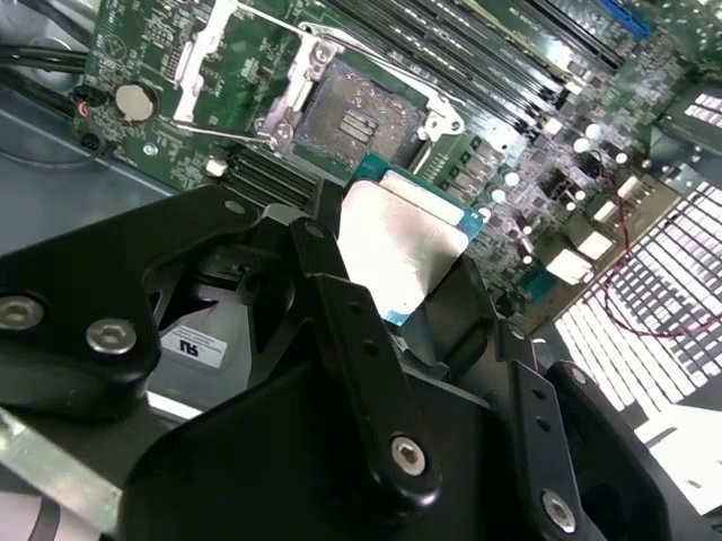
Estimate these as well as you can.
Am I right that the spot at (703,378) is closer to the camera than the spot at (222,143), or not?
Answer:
yes
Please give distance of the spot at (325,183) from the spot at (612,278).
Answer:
7.7 inches
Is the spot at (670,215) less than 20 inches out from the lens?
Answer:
yes
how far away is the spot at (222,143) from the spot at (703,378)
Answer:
10.3 inches
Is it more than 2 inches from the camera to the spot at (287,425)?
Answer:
yes
